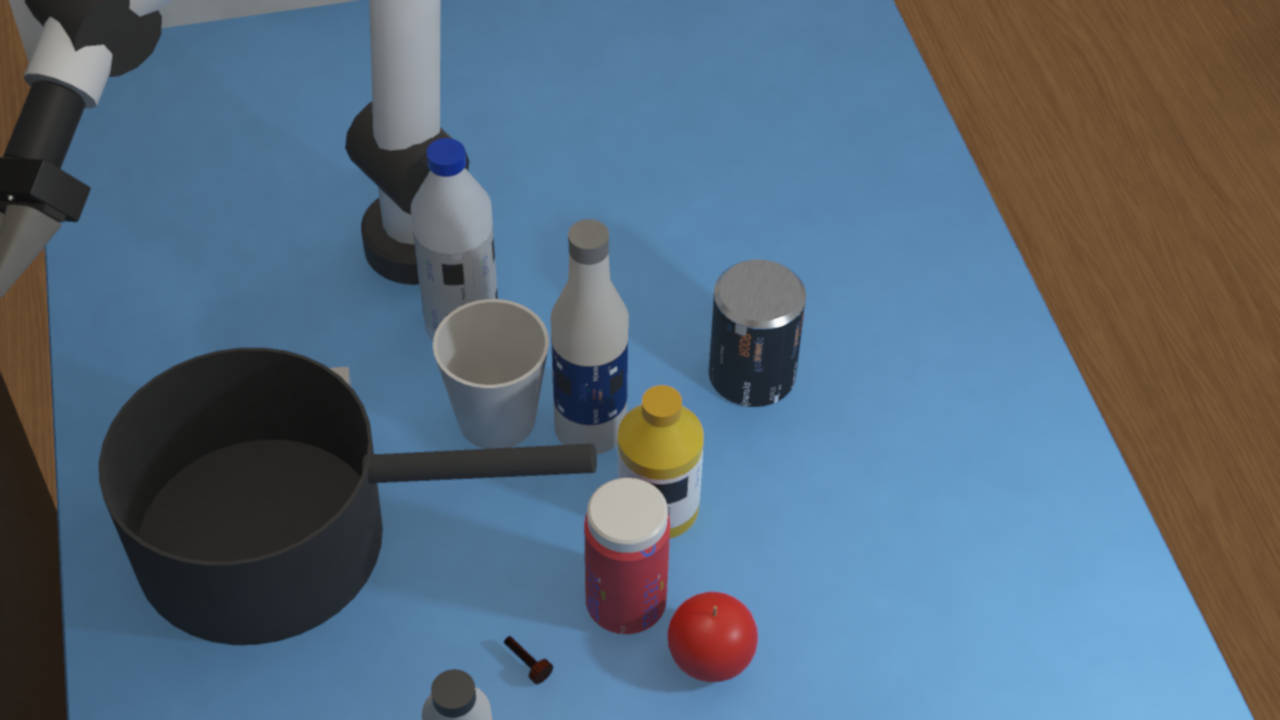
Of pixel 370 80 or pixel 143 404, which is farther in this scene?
pixel 370 80

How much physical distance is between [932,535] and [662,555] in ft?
0.821

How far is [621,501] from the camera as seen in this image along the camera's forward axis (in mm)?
1321

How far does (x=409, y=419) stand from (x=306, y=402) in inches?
3.95

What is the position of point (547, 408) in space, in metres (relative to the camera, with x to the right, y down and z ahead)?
(-0.077, 0.040, 1.534)

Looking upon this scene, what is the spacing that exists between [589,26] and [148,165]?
45.3 centimetres

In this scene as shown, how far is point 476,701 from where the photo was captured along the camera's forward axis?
1.253 metres

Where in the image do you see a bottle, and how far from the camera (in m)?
(664, 452), 1.375 m

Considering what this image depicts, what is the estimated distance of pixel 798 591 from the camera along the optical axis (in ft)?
4.670

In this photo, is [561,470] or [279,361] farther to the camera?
[279,361]

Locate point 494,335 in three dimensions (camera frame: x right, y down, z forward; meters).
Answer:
(-0.119, -0.020, 1.501)

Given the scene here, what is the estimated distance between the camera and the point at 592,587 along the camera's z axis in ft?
4.472

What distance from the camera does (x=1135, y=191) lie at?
9.814 ft

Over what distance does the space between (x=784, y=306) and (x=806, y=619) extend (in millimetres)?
248

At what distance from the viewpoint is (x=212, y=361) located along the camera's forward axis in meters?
1.422

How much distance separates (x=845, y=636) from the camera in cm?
139.9

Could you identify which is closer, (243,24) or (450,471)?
(450,471)

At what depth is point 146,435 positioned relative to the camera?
1.423m
